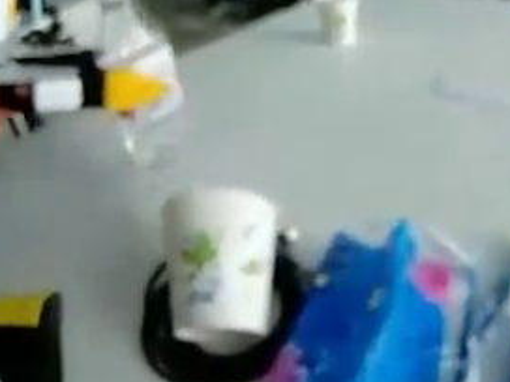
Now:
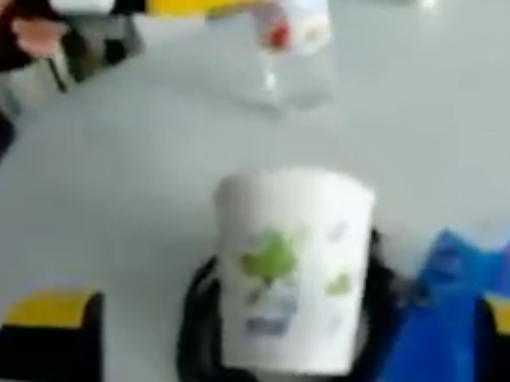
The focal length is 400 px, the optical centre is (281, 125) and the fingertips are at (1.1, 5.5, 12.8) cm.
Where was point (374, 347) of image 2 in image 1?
[286, 317]
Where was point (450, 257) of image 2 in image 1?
[343, 252]
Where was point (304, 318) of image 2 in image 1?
[226, 290]
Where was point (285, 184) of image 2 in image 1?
[210, 199]
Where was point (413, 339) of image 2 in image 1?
[315, 311]
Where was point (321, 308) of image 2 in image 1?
[238, 283]
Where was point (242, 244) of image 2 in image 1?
[182, 243]
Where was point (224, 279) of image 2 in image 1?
[171, 269]
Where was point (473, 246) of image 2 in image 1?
[360, 242]
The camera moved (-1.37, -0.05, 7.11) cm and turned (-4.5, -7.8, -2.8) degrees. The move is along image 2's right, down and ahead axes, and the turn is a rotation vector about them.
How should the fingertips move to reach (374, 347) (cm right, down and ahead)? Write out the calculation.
Match in image 1: (286, 317)
Lens distortion: too large to triangulate
Estimated depth ≈ 15.9 cm
Right of the camera ≈ 4.2 cm
Down from the camera ≈ 10.1 cm
From the fingertips = (right, down, depth) - fingertips = (4.2, 10.1, 15.9) - (1.1, 5.5, 12.8) = (3.1, 4.6, 3.1) cm
If I closed now, would that point be between the fingertips? no
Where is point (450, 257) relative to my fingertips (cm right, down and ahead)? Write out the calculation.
Match in image 1: (343, 252)
Lens distortion: too large to triangulate
Estimated depth ≈ 18.4 cm
Right of the camera ≈ 8.7 cm
Down from the camera ≈ 6.8 cm
From the fingertips = (right, down, depth) - fingertips = (8.7, 6.8, 18.4) - (1.1, 5.5, 12.8) = (7.6, 1.3, 5.6) cm
If I closed now, would that point be between the fingertips? no
